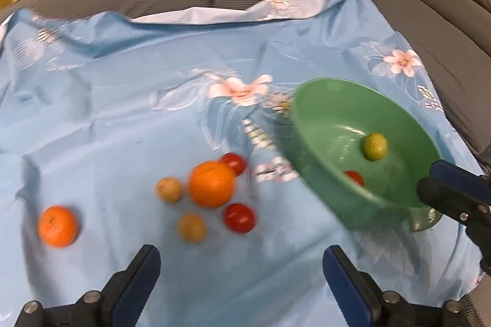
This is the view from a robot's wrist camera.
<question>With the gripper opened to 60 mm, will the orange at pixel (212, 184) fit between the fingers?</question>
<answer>Yep.</answer>
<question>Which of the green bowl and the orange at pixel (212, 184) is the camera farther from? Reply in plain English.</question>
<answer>Depth comparison of the green bowl and the orange at pixel (212, 184): the farther is the green bowl.</answer>
